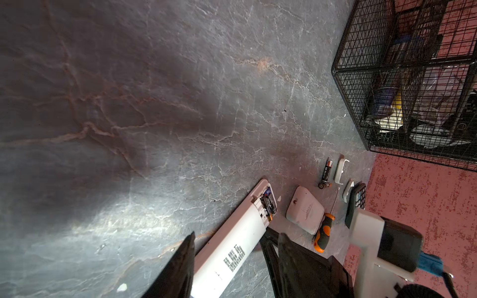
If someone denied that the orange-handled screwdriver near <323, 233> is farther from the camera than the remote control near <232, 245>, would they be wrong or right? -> wrong
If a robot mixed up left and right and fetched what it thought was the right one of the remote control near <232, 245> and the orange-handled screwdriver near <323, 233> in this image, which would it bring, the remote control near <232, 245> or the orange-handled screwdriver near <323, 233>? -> the remote control
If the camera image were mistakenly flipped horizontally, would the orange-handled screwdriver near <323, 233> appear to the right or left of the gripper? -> left
